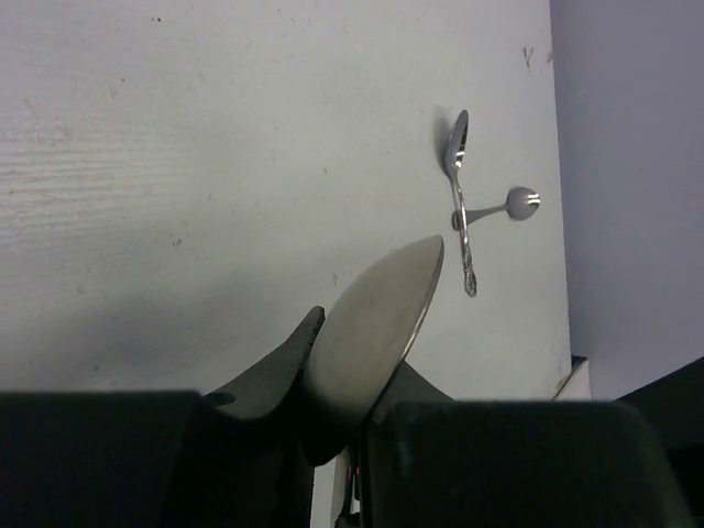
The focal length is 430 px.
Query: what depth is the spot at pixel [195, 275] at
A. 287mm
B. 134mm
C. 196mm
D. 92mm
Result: C. 196mm
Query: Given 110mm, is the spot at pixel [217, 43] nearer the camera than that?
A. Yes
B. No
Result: B. No
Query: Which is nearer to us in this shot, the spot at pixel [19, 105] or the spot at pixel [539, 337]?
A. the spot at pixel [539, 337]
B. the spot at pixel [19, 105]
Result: B. the spot at pixel [19, 105]
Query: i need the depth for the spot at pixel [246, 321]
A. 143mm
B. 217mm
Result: B. 217mm
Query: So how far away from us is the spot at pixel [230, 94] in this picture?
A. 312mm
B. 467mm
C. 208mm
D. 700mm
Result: C. 208mm
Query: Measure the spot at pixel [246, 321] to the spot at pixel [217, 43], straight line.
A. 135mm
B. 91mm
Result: A. 135mm
